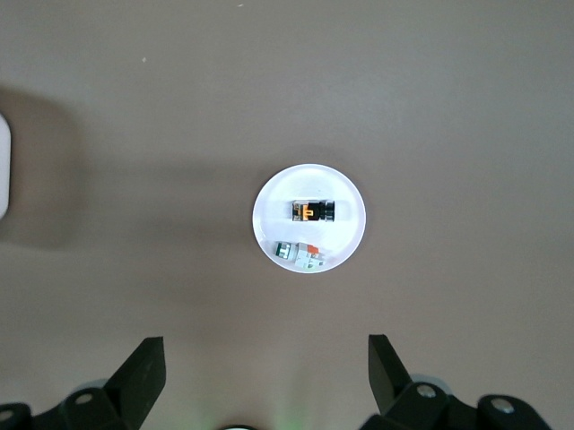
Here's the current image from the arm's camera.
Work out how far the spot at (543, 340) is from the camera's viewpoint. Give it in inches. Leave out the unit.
25.1
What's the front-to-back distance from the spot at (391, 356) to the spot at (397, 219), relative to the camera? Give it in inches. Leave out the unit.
18.1
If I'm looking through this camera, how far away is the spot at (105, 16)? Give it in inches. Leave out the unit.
20.3
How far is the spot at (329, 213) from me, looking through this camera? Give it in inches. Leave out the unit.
21.6
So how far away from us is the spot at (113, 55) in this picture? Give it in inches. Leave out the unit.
20.8
